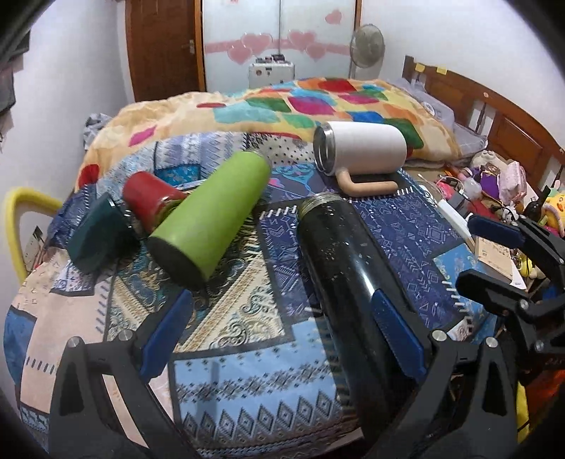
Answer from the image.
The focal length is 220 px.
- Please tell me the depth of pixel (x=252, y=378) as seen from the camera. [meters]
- roughly 0.133 m
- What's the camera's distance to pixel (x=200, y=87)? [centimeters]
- roughly 159.6 cm
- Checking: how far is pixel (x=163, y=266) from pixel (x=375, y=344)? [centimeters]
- roughly 18.3 cm
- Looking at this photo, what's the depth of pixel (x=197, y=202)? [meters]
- roughly 0.184 m
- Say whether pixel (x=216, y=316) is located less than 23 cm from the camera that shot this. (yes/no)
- yes
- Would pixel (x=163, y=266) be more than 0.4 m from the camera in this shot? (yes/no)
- no
